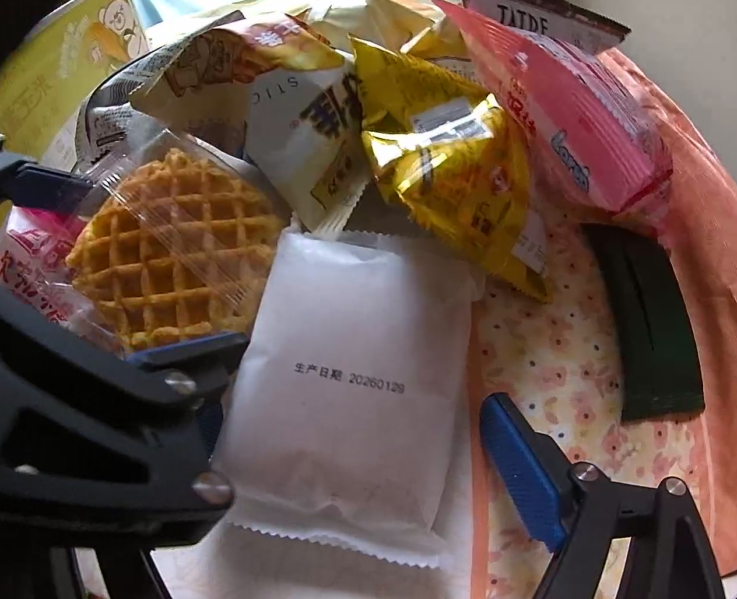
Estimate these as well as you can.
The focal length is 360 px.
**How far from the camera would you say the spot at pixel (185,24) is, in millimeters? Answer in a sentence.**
The z-distance from the camera to the spot at pixel (185,24) is 738 millimeters.

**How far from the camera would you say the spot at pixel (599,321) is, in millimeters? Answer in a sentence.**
The z-distance from the camera to the spot at pixel (599,321) is 126 millimeters.

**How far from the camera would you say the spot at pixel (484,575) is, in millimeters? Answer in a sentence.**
The z-distance from the camera to the spot at pixel (484,575) is 88 millimeters.

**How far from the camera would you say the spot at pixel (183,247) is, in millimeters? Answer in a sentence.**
The z-distance from the camera to the spot at pixel (183,247) is 114 millimeters.

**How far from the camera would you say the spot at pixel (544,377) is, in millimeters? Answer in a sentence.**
The z-distance from the camera to the spot at pixel (544,377) is 118 millimeters.

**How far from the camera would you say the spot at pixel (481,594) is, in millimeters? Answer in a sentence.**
The z-distance from the camera to the spot at pixel (481,594) is 84 millimeters.

